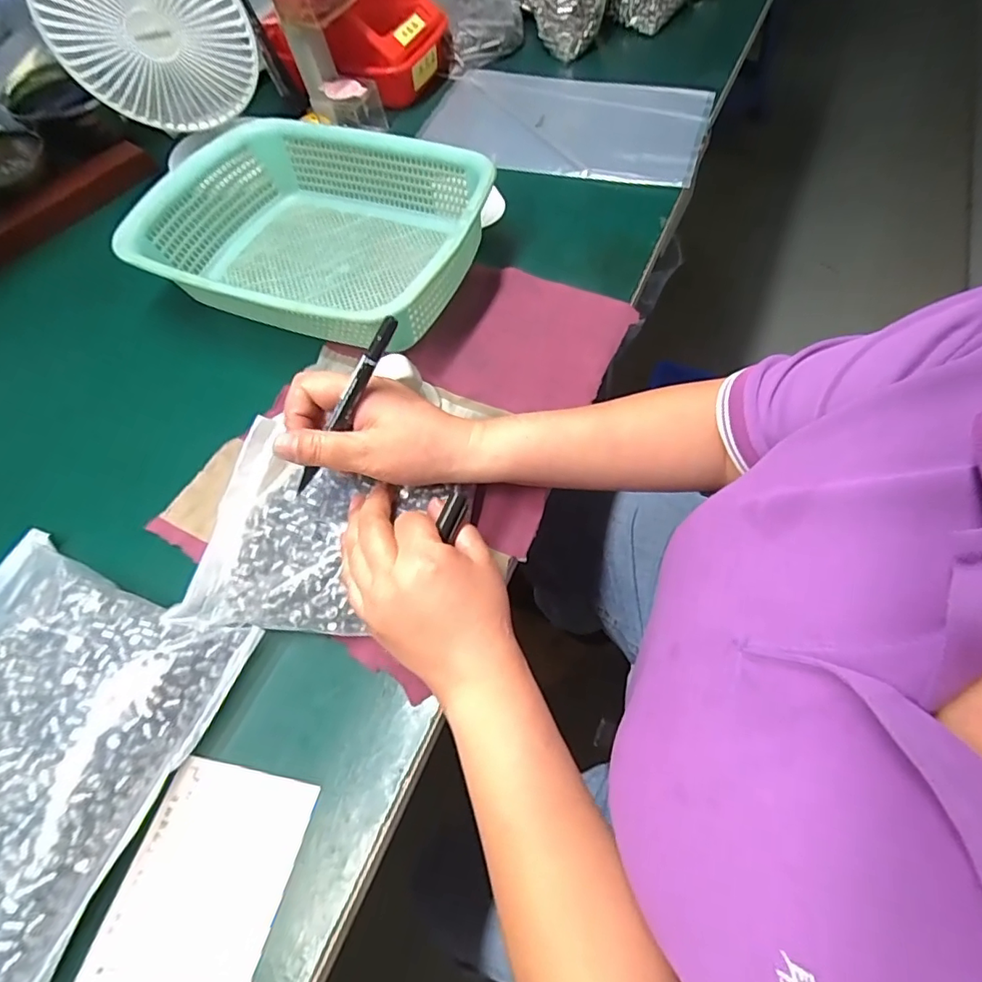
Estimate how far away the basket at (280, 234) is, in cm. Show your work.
Endpoints: (146, 193), (470, 268)
Real size ~ 30.9 cm
Size in the image = sqrt((470 - 146)**2 + (268 - 193)**2) = 333 px
Focal length ~ 540 px
Distance from the camera = focal length * real size / size in the image = 540 * 30.9 / 333 = 50.1 cm
